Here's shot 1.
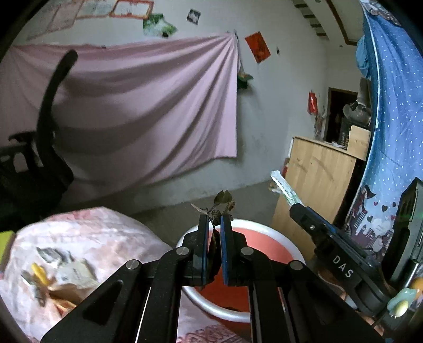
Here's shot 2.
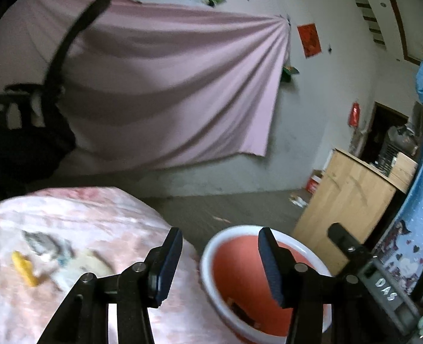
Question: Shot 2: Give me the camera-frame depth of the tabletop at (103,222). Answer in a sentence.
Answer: The tabletop at (103,222) sits about 22.7 centimeters away.

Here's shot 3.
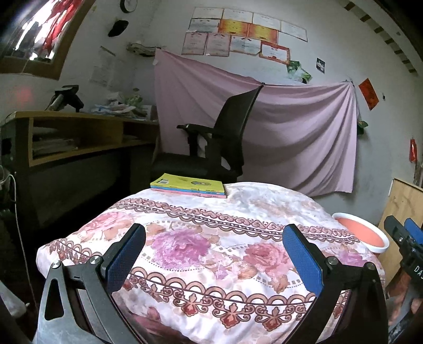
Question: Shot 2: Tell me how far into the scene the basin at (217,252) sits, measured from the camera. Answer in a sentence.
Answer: I'd estimate 31.1 centimeters.

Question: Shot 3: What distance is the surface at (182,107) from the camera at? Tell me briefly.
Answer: Roughly 111.2 centimeters from the viewpoint.

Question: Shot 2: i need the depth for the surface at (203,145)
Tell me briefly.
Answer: 114.0 centimeters, roughly.

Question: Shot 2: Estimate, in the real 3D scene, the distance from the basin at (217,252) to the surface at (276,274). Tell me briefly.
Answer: roughly 25.8 centimeters

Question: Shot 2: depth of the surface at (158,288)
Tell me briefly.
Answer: Depth: 6.4 centimeters.

